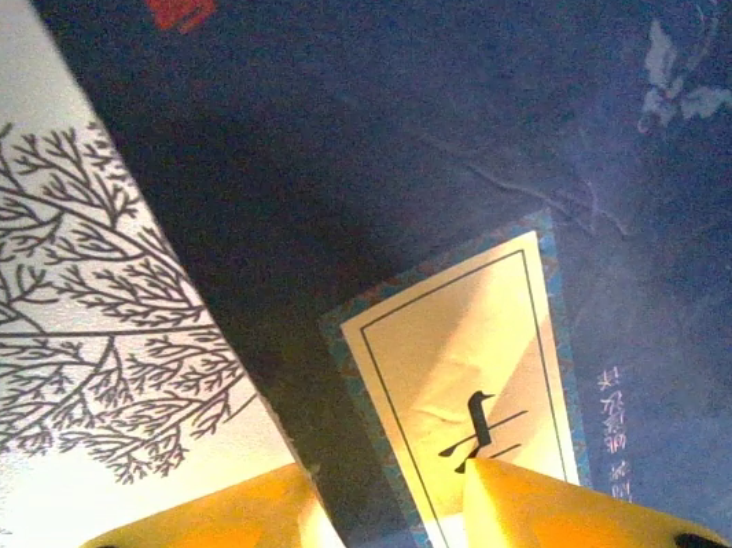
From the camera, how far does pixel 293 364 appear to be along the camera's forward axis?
73 mm

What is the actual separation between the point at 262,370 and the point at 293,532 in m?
0.022

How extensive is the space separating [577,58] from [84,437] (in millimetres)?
84

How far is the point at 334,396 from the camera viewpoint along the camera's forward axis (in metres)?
0.077

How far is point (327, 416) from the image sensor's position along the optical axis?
78 millimetres

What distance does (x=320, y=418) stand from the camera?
0.255 ft

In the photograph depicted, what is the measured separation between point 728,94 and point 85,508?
11.2 cm

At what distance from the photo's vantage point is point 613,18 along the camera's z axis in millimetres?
66

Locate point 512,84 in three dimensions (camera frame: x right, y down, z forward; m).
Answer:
(0.018, -0.023, 0.066)

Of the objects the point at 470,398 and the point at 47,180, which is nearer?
the point at 47,180

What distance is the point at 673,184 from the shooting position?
0.253 feet

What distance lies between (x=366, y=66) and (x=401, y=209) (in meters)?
0.018

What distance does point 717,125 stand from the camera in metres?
0.075

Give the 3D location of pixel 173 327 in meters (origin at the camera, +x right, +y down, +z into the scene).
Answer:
(-0.026, 0.007, 0.074)

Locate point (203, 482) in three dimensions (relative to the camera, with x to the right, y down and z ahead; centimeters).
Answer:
(-2.6, 3.3, 8.5)

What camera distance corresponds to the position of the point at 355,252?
69 millimetres

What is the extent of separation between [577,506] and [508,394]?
0.77 inches

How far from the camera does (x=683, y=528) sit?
6.4cm

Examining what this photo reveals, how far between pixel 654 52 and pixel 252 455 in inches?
3.25

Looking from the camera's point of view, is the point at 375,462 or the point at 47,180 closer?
the point at 47,180

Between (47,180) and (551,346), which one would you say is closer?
(47,180)
